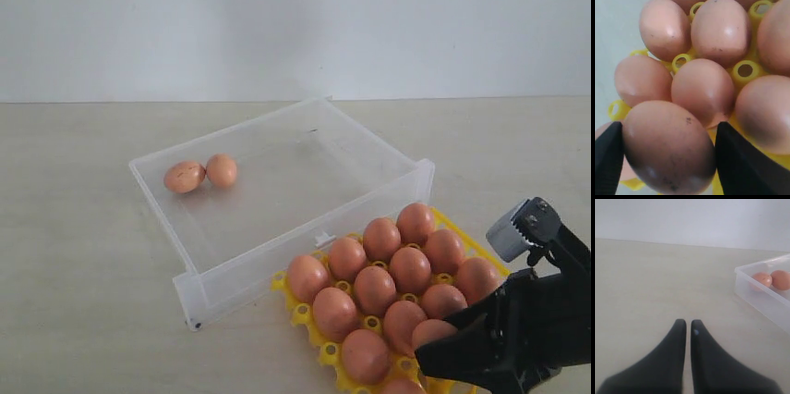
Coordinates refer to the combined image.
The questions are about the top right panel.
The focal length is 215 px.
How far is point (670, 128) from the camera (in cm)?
9.8
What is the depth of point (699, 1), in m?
0.18
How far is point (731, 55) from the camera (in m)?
0.14
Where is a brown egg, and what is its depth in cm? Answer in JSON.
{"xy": [670, 148], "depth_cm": 9.5}
